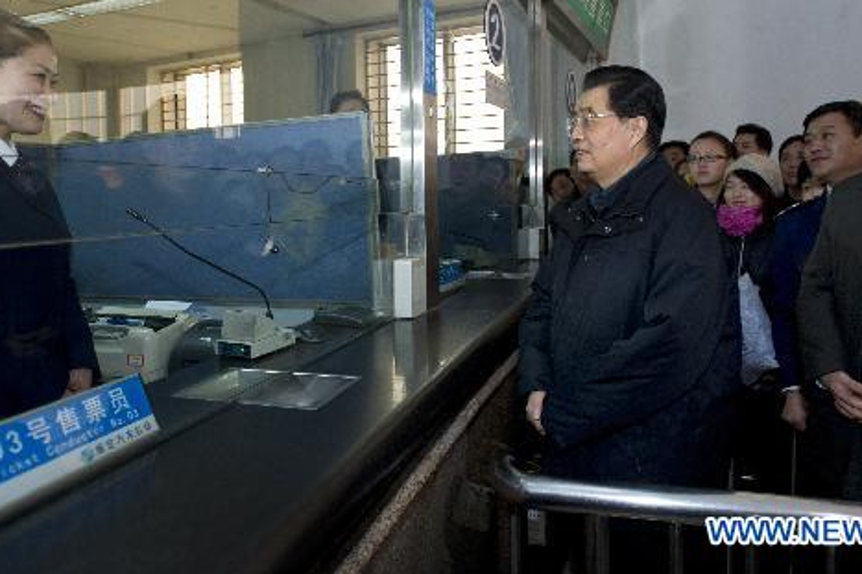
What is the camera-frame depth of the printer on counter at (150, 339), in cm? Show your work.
Edges: (89, 322), (198, 322)
Actual span parallel to the image plane ≈ 21.7 cm
Apparent span = 198 - 89 = 109 px
Focal length ≈ 670 px
Depth = focal length · actual span / apparent span = 670 · 21.7 / 109 = 133.4 cm
